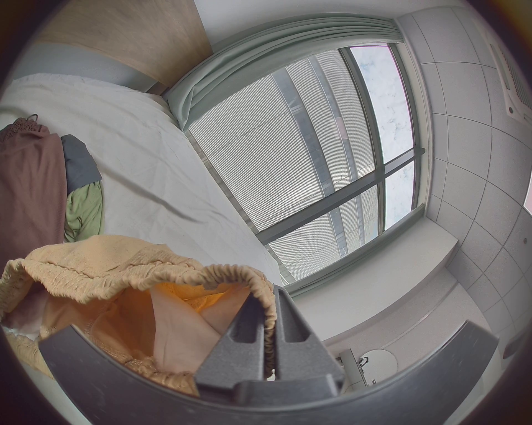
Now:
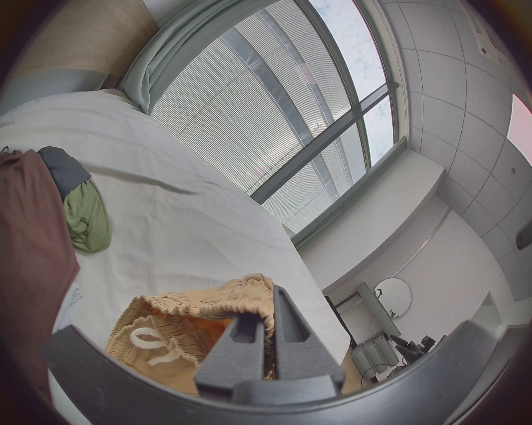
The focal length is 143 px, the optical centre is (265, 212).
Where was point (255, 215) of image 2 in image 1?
[252, 255]
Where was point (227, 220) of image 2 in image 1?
[221, 255]
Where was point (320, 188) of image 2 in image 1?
[330, 240]
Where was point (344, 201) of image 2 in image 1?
[352, 259]
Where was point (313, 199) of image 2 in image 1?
[321, 251]
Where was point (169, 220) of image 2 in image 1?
[160, 243]
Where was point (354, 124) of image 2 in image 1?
[375, 186]
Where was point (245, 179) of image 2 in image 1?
[260, 213]
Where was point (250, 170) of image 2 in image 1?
[267, 205]
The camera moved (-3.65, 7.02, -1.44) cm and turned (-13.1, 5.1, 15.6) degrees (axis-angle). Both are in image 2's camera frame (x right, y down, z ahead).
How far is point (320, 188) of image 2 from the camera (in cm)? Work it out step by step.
In image 1: (330, 240)
Lens distortion: small
Corrected for the turn = (330, 240) rotated by (13.1, -5.1, -15.6) degrees = (316, 191)
Disparity in x = 316 − 320 = -4 px, too small to triangulate
Depth by eye ≈ 178.8 cm
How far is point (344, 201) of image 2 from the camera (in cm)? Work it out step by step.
In image 1: (352, 259)
Lens distortion: too large to triangulate
Depth by eye ≈ 192.4 cm
